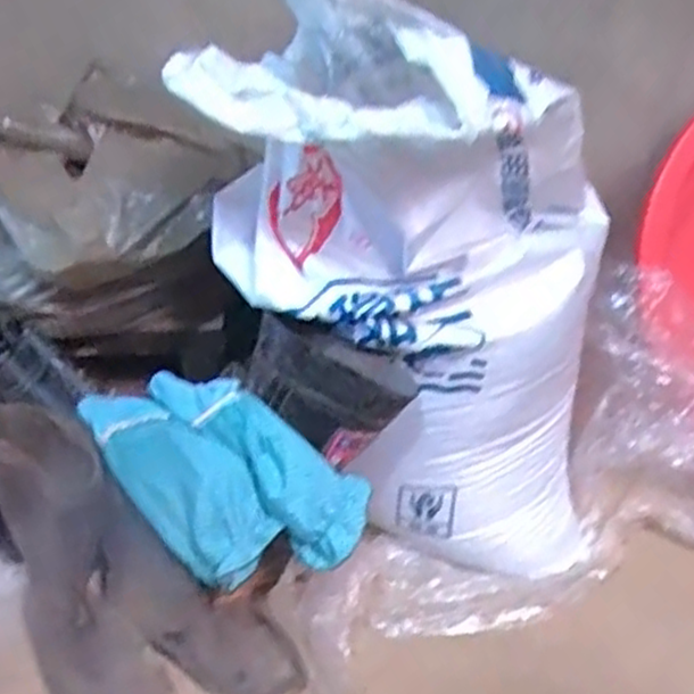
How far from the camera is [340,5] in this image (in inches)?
25.99

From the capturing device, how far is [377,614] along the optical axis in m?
0.960

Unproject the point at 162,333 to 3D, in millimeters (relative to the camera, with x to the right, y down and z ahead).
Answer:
(-250, -18, 1104)

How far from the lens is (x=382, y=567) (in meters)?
1.000

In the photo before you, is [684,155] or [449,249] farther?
[684,155]

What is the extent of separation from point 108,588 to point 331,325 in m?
0.391

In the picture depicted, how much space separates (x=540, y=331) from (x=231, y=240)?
1.104ft

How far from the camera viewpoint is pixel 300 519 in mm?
794

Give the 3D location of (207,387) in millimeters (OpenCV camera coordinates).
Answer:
(-147, 42, 859)

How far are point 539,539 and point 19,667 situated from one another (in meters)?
0.602

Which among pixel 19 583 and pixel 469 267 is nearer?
pixel 469 267

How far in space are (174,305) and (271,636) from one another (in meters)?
0.429

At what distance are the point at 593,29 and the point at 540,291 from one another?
1.852 feet

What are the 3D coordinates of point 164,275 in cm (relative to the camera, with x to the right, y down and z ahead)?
(-22.5, -8.8, 100.4)

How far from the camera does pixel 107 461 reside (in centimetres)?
81.1

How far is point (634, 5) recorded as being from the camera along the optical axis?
1.165m

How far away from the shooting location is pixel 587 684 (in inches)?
36.07

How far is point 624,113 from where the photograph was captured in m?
1.257

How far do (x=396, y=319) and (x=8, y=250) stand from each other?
482 mm

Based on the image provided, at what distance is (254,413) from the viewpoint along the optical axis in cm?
79.9

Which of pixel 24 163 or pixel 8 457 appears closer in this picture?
pixel 8 457
